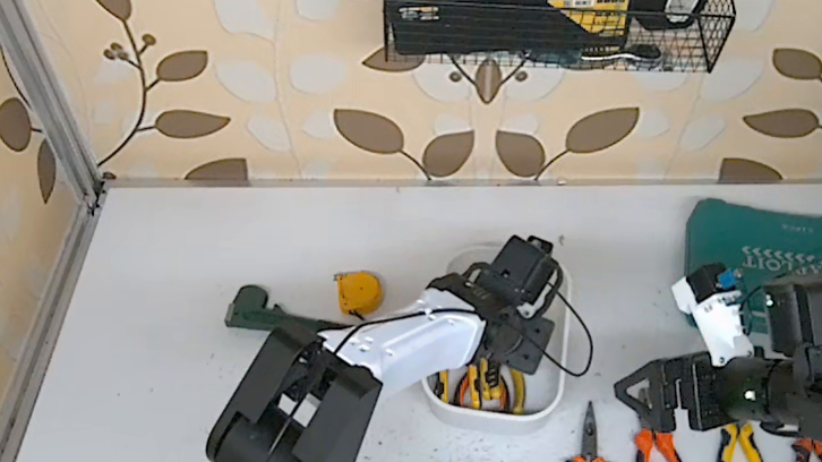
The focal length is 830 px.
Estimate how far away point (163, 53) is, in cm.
109.3
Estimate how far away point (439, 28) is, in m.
0.86
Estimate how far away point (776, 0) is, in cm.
103.2
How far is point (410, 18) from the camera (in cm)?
85.2
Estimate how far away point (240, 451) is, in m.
0.60
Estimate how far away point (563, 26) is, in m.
0.85
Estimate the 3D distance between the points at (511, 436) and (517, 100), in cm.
46.2
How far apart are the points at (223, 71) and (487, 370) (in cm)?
53.1
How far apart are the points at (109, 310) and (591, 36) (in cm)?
69.2
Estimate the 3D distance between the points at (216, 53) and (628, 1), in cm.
54.8
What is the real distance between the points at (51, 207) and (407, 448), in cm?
62.9
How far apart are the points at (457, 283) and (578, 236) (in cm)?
42.7
